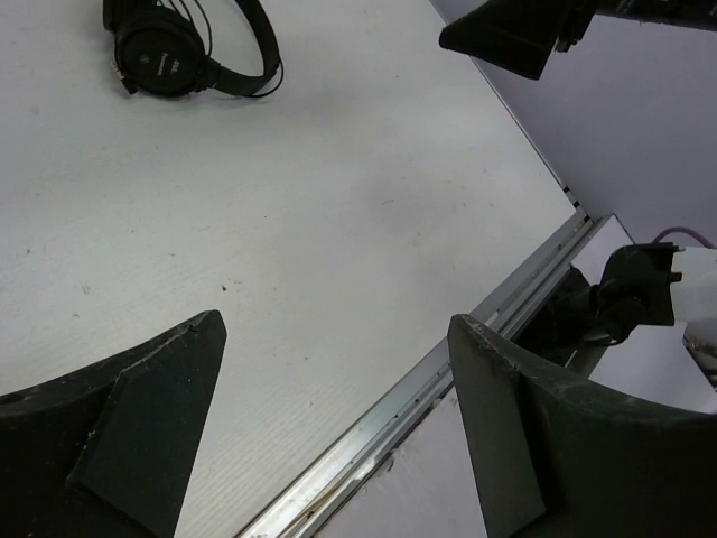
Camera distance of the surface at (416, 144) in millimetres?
Seen from the camera, the surface at (416, 144) lies at a depth of 556 millimetres.
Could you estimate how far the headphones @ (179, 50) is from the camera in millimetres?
Looking through the camera, the headphones @ (179, 50) are about 362 millimetres away.
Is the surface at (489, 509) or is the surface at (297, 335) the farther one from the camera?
Between the surface at (297, 335) and the surface at (489, 509), the one that lies farther from the camera is the surface at (297, 335).
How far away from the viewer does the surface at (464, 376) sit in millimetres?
The camera is separated from the surface at (464, 376) by 130 millimetres.
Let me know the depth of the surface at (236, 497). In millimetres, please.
Judging by eye, the surface at (236, 497) is 315 millimetres from the camera.
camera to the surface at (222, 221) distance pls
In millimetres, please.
The z-distance from the camera to the surface at (222, 221) is 386 millimetres.
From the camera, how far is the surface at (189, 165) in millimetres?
Looking through the camera, the surface at (189, 165) is about 390 millimetres away.
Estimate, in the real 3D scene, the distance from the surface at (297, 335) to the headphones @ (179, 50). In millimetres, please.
As the crow flies, the surface at (297, 335) to the headphones @ (179, 50) is 258 millimetres.
